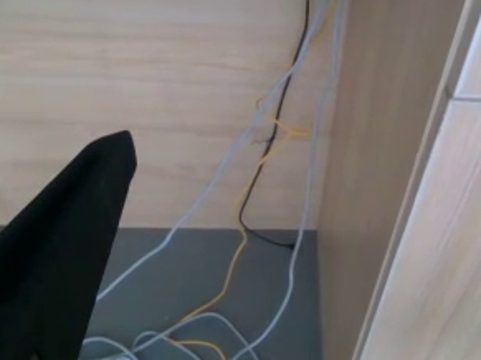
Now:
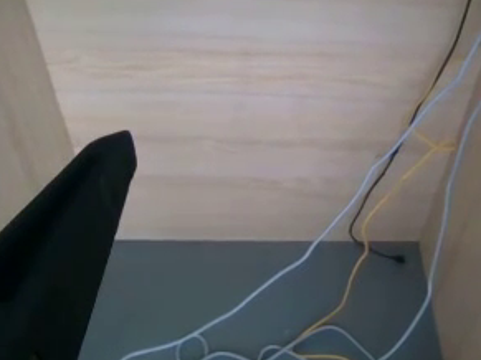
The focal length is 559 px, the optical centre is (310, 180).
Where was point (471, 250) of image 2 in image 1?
[333, 237]
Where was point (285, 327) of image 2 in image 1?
[164, 313]
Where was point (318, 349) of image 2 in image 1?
[194, 335]
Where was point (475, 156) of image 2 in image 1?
[336, 142]
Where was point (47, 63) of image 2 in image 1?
out of view
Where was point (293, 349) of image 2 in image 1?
[169, 335]
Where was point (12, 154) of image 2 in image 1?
out of view
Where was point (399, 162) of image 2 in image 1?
[277, 149]
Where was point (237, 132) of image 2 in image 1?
[107, 116]
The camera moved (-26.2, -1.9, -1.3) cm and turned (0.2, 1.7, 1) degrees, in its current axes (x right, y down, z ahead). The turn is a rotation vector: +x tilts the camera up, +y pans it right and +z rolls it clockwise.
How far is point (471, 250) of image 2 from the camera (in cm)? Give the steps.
Match in image 1: (333, 237)
Lens distortion: small
Without the rotation = (333, 237) rotated by (-0.2, -1.7, -1) degrees = (317, 239)
Disparity in x = 317 - 471 = -154 px
Pixels from centre = 317 - 310 = 7 px
Depth = (focal length * move right - pixels from centre * move ahead) / disparity = (559 * (-26.2) - 7 * (-1.3)) / (-154) = (-14645.8 - (-9.1)) / (-154) = -14636.7 / (-154) = 95.0 cm
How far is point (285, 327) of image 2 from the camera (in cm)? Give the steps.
Match in image 1: (164, 313)
Lens distortion: small
Without the rotation = (164, 313) rotated by (-0.2, -1.7, -1) degrees = (148, 319)
Disparity in x = 148 - 285 = -137 px
Pixels from centre = 148 - 310 = -162 px
Depth = (focal length * move right - pixels from centre * move ahead) / disparity = (559 * (-26.2) - (-162) * (-1.3)) / (-137) = (-14645.8 - 210.6) / (-137) = -14856.4 / (-137) = 108.4 cm
